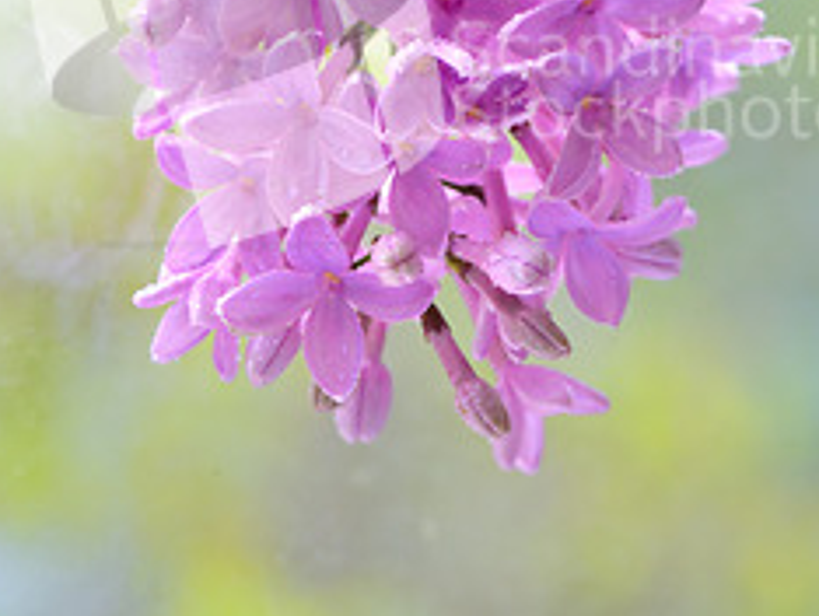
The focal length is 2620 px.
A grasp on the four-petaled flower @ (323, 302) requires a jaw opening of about 1.8 cm.
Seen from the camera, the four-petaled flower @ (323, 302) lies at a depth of 26.6 cm.
